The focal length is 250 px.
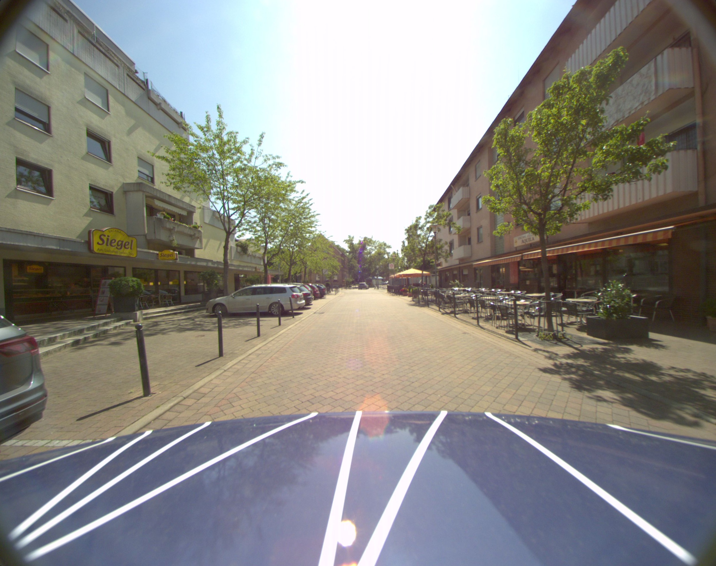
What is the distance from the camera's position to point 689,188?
6724mm

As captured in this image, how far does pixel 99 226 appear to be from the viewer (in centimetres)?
1265

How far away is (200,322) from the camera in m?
10.9

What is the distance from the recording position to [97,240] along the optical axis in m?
10.4

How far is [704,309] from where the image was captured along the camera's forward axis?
6.29 metres

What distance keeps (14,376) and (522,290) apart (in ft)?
61.7

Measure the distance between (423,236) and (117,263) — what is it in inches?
755

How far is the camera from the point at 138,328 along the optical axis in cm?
972

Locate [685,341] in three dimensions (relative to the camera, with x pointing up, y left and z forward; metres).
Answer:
(-1.32, -7.74, 5.97)

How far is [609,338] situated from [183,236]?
68.0ft

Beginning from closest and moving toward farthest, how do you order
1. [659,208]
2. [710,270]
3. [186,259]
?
1. [710,270]
2. [659,208]
3. [186,259]

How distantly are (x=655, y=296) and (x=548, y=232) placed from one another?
5.10 meters

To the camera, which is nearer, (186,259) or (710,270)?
(710,270)

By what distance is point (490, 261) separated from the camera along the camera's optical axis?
57.9 ft

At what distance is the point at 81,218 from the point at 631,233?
22332 millimetres

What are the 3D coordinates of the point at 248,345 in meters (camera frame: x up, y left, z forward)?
(-1.55, 2.92, 6.61)

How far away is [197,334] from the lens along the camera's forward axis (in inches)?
326

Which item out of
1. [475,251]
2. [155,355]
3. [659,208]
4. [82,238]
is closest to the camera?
[155,355]

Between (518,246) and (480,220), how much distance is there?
8.16 meters

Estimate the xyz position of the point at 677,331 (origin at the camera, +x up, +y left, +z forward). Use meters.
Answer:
(-1.23, -8.68, 6.86)

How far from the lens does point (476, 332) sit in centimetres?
803

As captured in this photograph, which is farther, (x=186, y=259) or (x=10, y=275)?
(x=186, y=259)

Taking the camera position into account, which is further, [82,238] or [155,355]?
[82,238]
